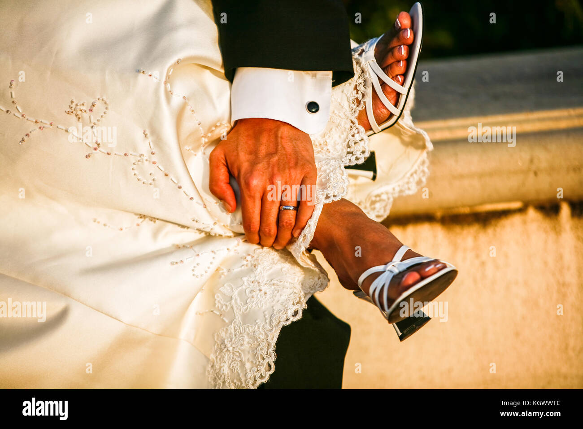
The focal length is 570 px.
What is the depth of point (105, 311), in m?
0.633
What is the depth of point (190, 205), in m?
0.661
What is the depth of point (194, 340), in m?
0.669
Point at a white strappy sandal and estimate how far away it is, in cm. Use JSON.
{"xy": [412, 293], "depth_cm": 56.5}
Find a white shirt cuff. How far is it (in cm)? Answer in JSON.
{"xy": [282, 96], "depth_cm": 68.1}
